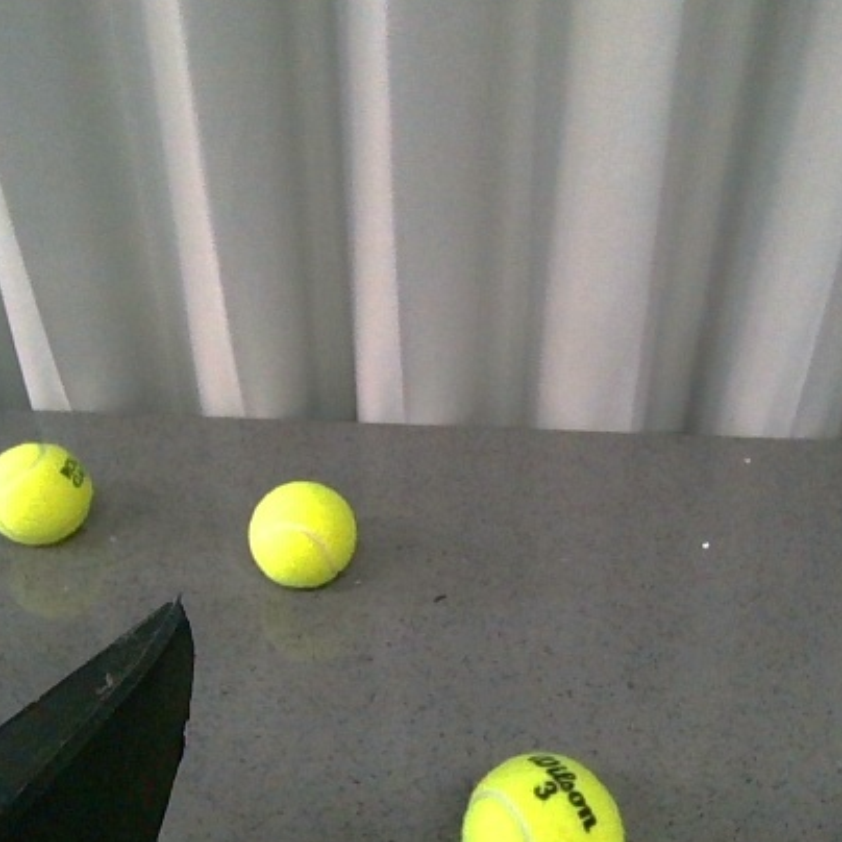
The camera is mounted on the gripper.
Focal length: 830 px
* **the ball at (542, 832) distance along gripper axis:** 13 centimetres.
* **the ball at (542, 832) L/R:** Right.
